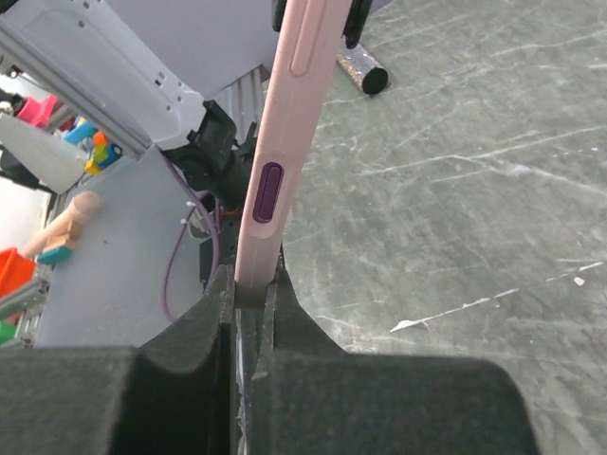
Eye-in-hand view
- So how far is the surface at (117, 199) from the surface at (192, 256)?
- roughly 307 mm
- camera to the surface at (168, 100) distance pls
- roughly 424 mm
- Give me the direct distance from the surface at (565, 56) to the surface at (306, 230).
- roughly 329 mm
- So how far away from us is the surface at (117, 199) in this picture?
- roughly 784 mm
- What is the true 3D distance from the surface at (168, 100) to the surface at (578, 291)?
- roughly 410 mm
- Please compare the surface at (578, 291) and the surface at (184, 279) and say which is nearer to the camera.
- the surface at (578, 291)
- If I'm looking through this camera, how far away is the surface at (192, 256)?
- roughly 580 mm
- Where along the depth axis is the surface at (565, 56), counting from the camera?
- roughly 445 mm
